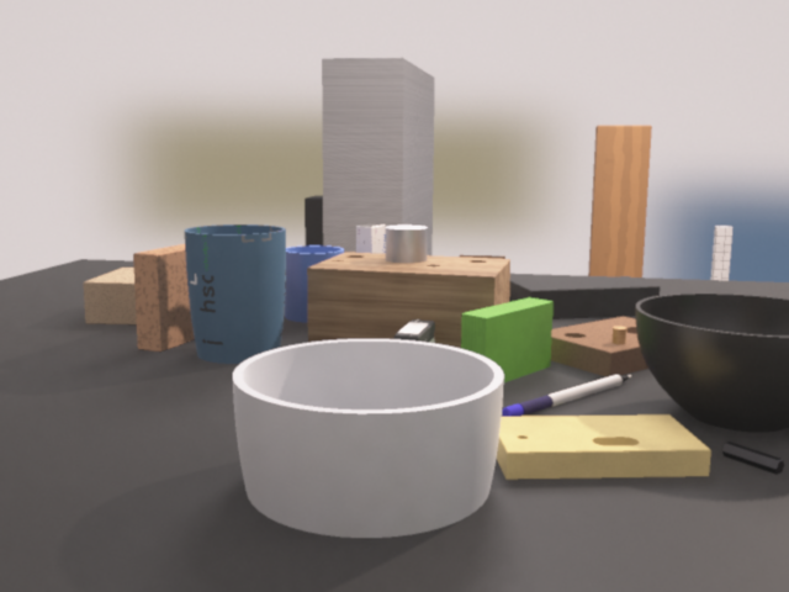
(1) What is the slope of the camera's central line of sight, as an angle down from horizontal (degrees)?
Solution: approximately 11 deg
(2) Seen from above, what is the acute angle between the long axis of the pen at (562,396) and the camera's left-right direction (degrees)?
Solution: approximately 40 deg
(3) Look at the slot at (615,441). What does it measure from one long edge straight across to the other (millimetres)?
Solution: approximately 13 mm
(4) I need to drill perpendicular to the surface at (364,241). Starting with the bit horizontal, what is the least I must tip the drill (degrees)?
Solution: approximately 0 deg
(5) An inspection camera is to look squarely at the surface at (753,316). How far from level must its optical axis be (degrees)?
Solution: approximately 8 deg
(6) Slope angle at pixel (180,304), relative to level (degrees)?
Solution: approximately 90 deg
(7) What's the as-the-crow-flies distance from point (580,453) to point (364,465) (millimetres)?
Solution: approximately 129 mm
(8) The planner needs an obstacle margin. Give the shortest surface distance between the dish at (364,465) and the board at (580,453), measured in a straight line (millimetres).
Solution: approximately 7 mm
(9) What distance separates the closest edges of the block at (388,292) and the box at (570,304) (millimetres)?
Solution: approximately 48 mm
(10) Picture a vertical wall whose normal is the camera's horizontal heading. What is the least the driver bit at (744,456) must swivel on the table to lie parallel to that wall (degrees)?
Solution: approximately 55 deg
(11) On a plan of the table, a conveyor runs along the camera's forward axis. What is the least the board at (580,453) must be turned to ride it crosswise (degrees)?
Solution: approximately 3 deg
